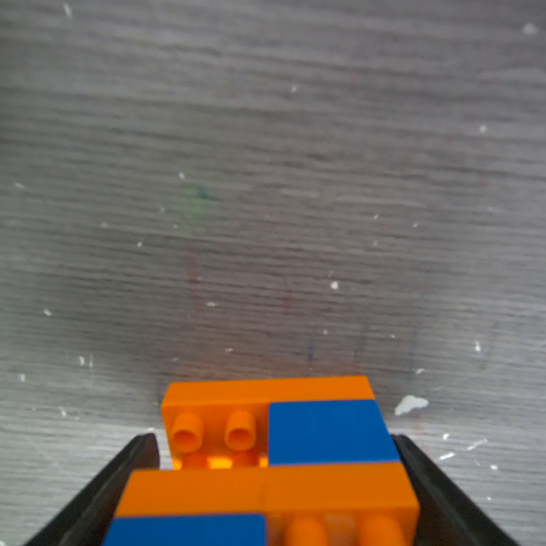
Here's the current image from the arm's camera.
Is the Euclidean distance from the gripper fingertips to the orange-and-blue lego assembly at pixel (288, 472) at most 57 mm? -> Yes.
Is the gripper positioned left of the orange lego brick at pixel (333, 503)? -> Yes.
